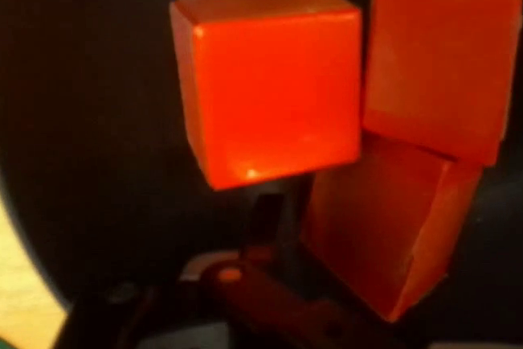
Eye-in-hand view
For a two-finger grasp, how wide is the dark red block at pixel <382, 220>? Give it in centimetres. Say it as you would aloud.
Answer: Four centimetres.
What is the Euclidean distance between the bright red block at pixel <282, 91> and the dark red block at pixel <382, 220>? Give it in centimetres. Say it as you would aloud.
Answer: Four centimetres.
How far does the camera sit from the bright red block at pixel <282, 91>? Give it in centimetres. Say it as you would aloud.
Answer: Twelve centimetres.
